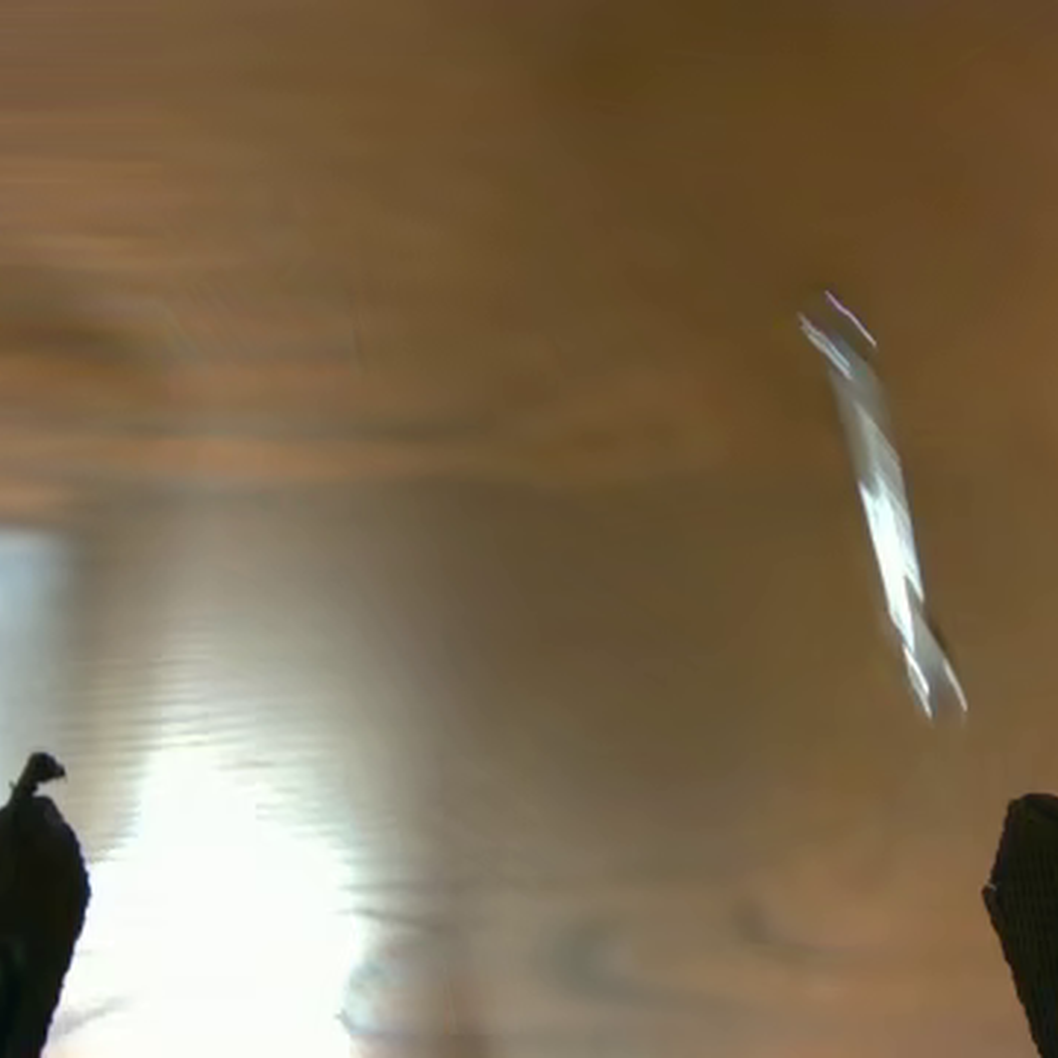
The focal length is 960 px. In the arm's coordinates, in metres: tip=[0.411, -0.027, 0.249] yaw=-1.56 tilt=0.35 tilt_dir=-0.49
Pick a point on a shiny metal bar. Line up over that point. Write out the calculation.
Shiny metal bar: at (836, 333)
Spot straight below the gripper: (412, 531)
Offset right in the picture ≈ 0.160 m
Offset up in the picture ≈ 0.074 m
Picture right, in the arm's axes = (cos(yaw), sin(yaw)) = (cos(-1.56), sin(-1.56)) = (0.011, -1.000)
Picture up, in the arm's axes = (-sin(yaw), cos(yaw)) = (1.000, 0.011)
Move = offset right × picture right + offset up × picture up = 0.160 × (0.011, -1.000) + 0.074 × (1.000, 0.011) = (0.076, -0.159) m
Target = tip + move = (0.411, -0.027) + (0.076, -0.159) = (0.487, -0.186) m
Distance to move = √(0.076² + (-0.159)²) = 0.176 m
Lined up already (within 0.02 m)? 0.176 ≥ 0.02, so no
